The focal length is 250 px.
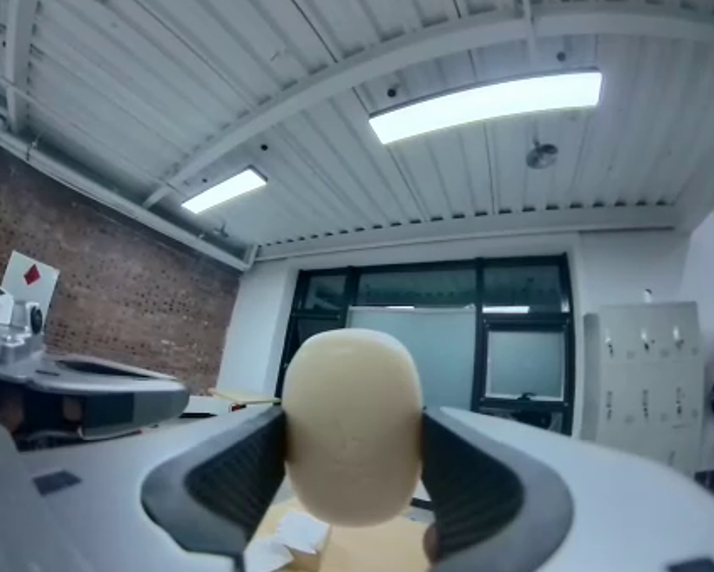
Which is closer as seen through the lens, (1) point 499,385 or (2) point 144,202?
(1) point 499,385

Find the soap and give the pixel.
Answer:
(352, 420)

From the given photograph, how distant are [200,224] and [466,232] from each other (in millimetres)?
3530

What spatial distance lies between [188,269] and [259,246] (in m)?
1.164

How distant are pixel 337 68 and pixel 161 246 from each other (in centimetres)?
317.7

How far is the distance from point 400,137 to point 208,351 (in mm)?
3815

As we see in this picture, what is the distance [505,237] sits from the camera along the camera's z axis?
2.287 m

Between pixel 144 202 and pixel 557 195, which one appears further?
pixel 144 202

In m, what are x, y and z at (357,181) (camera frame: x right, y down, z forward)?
(0.009, -0.948, 2.218)

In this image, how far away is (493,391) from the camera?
2.201m

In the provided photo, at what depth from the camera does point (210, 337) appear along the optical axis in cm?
355.3

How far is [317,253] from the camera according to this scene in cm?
333.4

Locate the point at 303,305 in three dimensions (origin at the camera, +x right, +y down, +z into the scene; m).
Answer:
(-0.784, 0.289, 3.694)

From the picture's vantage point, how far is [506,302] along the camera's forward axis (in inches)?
95.91

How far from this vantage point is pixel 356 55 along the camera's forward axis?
3.606ft

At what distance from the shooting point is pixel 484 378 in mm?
2265

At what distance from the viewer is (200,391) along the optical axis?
3.333m
